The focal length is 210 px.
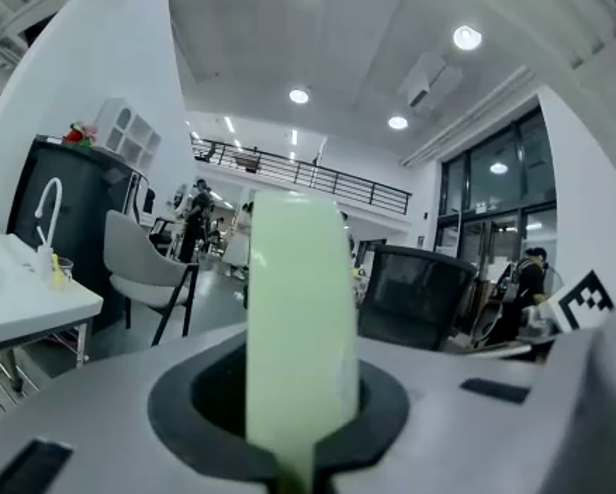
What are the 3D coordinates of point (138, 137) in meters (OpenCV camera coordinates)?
(-2.069, -1.331, 1.876)

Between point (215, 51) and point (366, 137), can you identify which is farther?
point (366, 137)

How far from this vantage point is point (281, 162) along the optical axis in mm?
6410

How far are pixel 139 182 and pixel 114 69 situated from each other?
1812 millimetres

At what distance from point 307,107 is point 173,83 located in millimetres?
4616

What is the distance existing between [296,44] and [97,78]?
468.8 cm

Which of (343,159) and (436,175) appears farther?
(343,159)

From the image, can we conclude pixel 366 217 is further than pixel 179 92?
Yes

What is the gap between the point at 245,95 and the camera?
560.8cm

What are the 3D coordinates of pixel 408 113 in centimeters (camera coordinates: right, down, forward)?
(310.5, -377.3, 535.9)

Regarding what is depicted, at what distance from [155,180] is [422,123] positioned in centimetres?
720.6

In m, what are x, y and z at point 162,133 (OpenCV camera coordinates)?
(-2.252, -1.771, 2.526)

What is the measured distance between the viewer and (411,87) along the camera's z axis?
406.5 centimetres

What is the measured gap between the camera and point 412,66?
3.870 meters

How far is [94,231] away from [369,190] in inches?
268.76

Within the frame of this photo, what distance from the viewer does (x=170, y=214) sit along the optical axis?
3.502m

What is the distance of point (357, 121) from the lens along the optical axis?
6.188 m

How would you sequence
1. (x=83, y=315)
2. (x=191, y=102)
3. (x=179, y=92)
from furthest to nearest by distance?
(x=191, y=102)
(x=179, y=92)
(x=83, y=315)

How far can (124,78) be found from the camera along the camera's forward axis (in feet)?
4.553

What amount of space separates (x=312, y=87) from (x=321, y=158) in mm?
2182

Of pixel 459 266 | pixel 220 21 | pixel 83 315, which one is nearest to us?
pixel 83 315

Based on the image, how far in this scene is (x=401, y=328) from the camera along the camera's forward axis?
106.9 cm

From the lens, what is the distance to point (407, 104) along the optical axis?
5085mm
